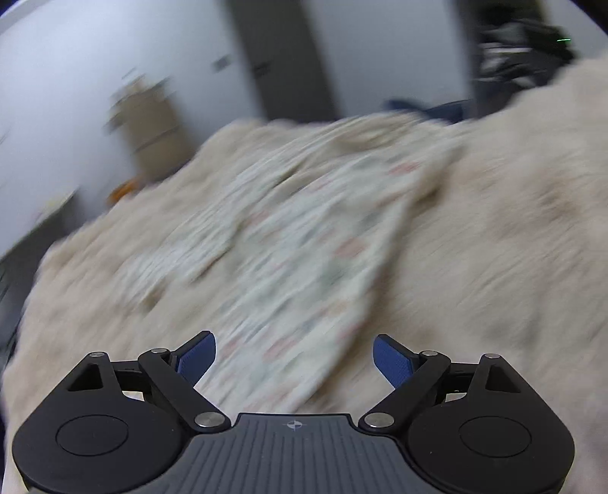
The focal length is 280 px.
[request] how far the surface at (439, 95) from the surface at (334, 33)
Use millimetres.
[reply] 1016 millimetres
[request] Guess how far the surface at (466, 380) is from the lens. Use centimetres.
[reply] Around 8.0 centimetres.
